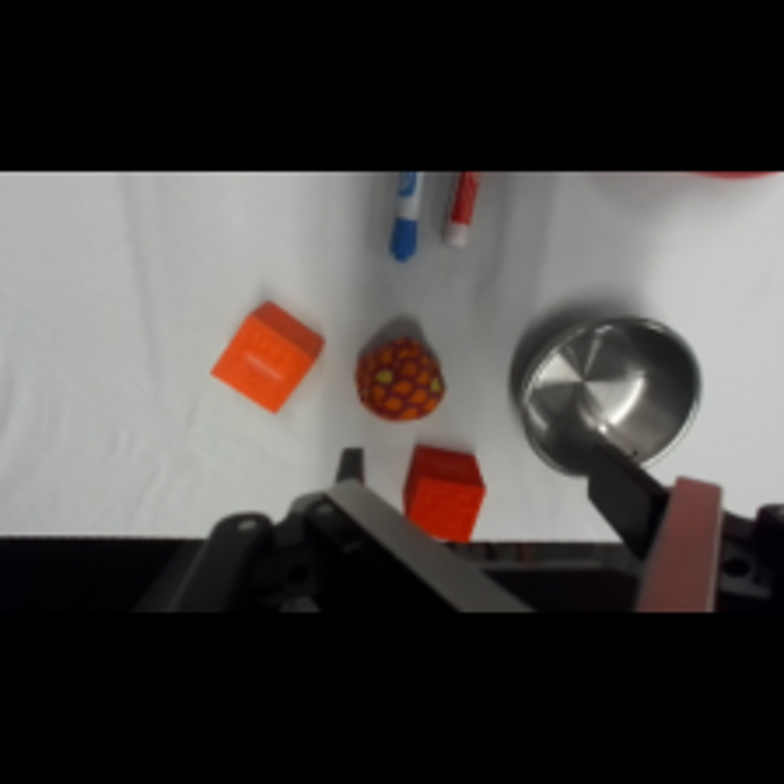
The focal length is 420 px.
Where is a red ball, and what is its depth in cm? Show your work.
Location: (400, 376)
Edges: (359, 398), (434, 361)
Size in pixels = sqrt((434 - 359)^2 + (398 - 361)^2) = 84 px
Real size ≈ 6.4 cm
Depth = focal length * real size / size in pixels = 420 * 6.4 / 84 = 32.0 cm
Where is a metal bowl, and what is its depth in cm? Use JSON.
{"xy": [603, 390], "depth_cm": 36.6}
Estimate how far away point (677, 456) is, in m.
0.399
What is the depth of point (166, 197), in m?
0.310
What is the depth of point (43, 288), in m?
0.332
